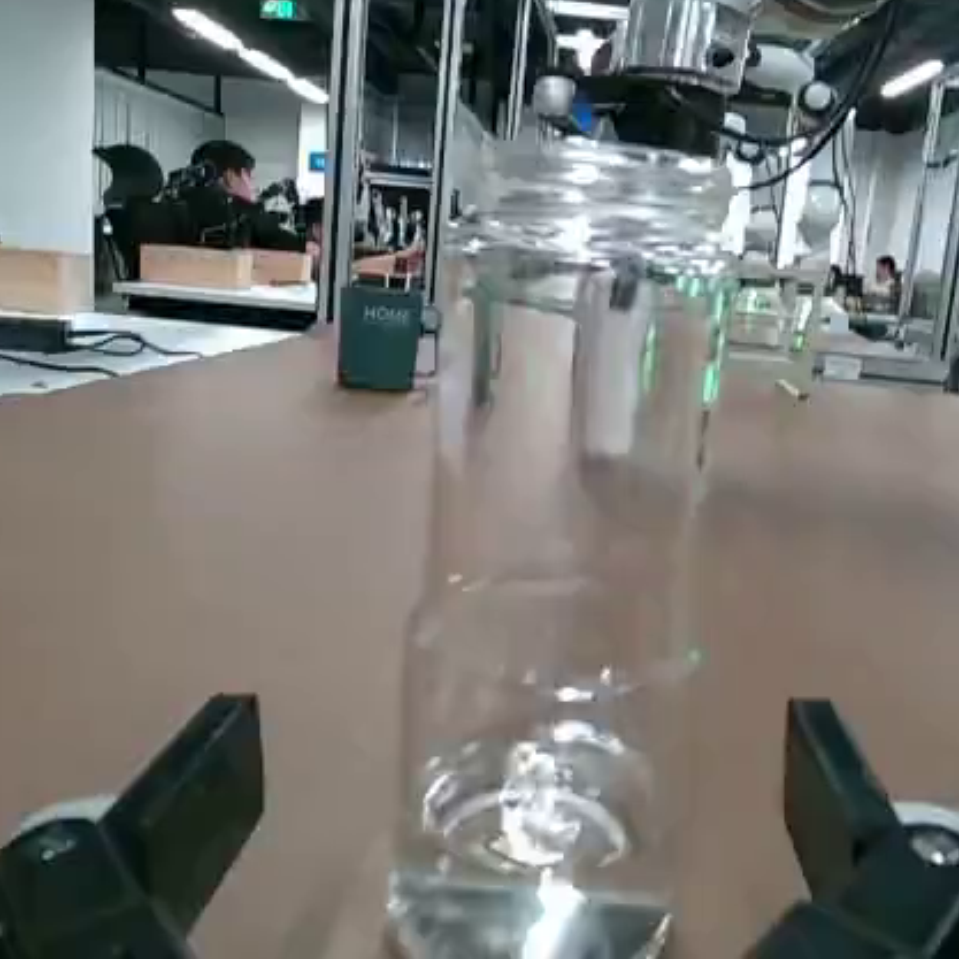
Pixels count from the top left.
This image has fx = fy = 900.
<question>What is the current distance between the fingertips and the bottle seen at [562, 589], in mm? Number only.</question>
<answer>23</answer>
